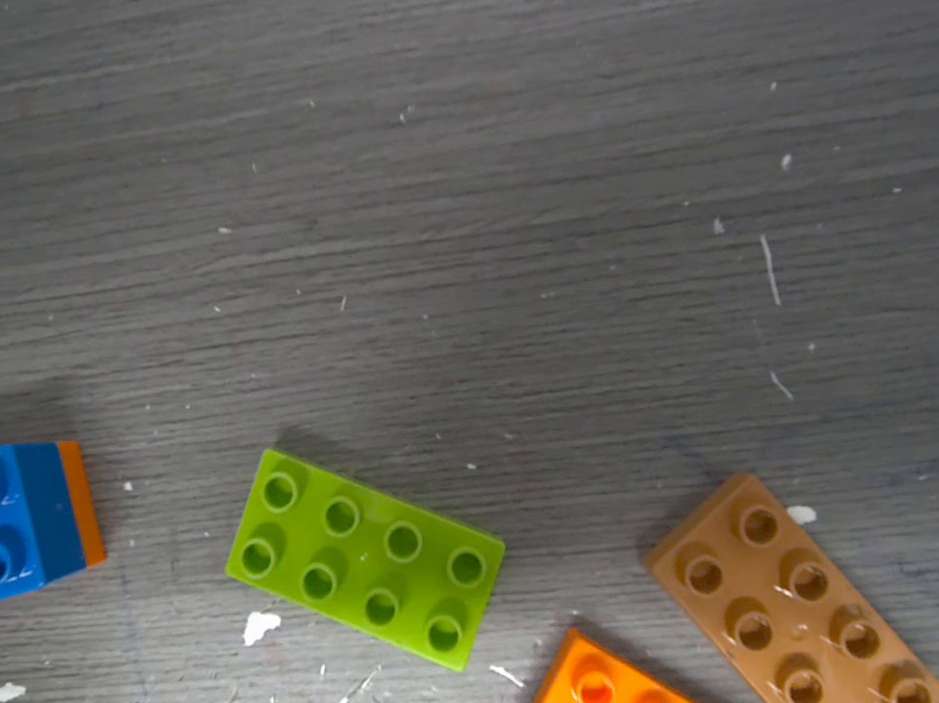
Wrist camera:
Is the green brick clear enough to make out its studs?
Yes, the green brick is sharp enough that its individual studs are easy to see.

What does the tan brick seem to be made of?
It seems to be made of hard, slightly shiny plastic.

Do you know how wide the green brick at (364, 561) is? Reply in plain English.
I'd say 0.031 m.

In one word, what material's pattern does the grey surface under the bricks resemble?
Wood

